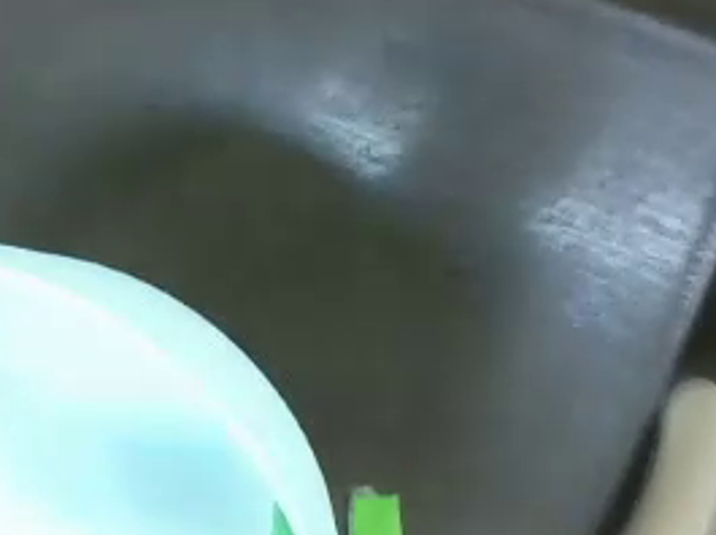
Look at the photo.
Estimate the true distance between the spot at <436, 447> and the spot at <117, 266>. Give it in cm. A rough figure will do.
10
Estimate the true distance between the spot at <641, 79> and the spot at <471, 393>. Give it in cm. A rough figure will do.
9
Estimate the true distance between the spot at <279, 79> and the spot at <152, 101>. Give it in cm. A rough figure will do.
3
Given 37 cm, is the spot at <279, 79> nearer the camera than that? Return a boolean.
true
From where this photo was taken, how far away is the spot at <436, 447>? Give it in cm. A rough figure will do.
27
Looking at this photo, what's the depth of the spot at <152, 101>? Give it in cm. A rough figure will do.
25
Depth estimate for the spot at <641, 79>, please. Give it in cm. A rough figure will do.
24
